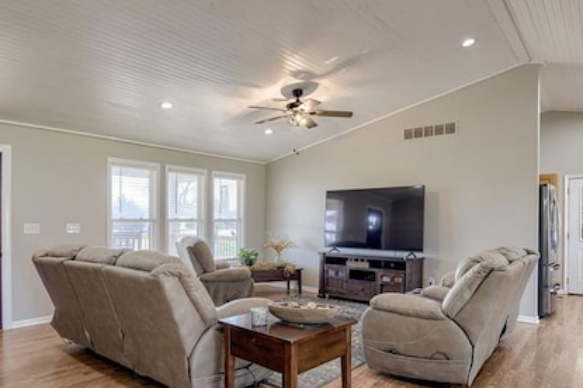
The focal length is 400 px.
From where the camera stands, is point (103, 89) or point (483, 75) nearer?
point (103, 89)

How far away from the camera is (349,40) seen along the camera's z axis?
3975mm

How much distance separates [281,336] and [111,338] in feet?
5.71

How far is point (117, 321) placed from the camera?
9.76 feet

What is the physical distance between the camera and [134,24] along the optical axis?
3292 millimetres

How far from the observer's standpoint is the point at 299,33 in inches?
147

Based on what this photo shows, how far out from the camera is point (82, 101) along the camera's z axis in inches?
176

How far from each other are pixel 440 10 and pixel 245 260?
4.53m

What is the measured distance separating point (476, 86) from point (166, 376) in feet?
16.7

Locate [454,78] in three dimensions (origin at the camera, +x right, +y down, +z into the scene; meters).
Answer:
(2.05, -1.44, 5.29)

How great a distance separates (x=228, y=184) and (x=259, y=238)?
3.92 ft

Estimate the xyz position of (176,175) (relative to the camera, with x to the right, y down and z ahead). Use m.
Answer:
(-1.84, -0.28, 6.47)

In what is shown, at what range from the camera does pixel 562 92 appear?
599cm

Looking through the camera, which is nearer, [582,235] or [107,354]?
[107,354]

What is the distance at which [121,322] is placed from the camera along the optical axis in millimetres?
2932

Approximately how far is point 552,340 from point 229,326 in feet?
12.0

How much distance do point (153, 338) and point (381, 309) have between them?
1.71 metres

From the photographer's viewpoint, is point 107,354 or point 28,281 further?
point 28,281

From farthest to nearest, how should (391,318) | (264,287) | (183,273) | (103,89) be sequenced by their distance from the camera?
(264,287) → (103,89) → (391,318) → (183,273)

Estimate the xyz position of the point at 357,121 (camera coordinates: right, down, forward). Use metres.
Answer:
(1.03, -1.10, 6.47)

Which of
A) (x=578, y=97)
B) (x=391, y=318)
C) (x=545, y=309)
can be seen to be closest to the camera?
(x=391, y=318)

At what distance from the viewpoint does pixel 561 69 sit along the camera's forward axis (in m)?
5.18

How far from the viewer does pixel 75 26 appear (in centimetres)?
318
